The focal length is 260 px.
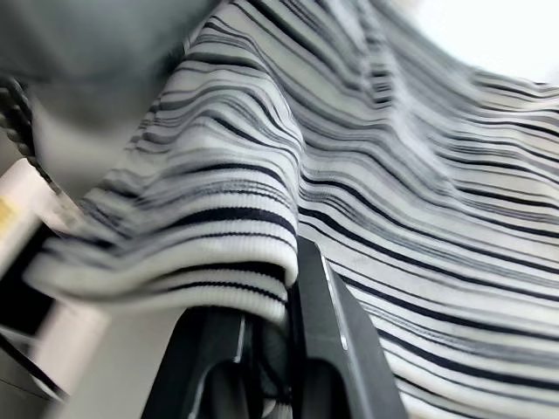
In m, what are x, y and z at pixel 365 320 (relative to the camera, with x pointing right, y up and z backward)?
(0.020, -0.021, -0.059)

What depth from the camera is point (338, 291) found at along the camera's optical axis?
6.1 cm

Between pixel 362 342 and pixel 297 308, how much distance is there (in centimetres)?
1.6

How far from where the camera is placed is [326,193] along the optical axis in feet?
0.388

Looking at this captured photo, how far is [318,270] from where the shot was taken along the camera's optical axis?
0.063 meters

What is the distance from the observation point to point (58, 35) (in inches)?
3.92

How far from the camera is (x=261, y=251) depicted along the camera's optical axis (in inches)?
2.36

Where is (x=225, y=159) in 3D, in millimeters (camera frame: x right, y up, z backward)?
(-14, 18, -72)

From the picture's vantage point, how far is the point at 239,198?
0.063 metres

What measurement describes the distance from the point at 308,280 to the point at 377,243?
0.215ft

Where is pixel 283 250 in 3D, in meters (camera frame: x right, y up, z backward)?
(0.001, -0.006, -0.062)

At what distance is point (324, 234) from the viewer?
0.114m

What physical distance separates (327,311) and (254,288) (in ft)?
0.054

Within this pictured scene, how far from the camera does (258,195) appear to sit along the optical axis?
0.065m

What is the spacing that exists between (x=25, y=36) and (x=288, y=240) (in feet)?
0.400

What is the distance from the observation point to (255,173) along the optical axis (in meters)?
0.069
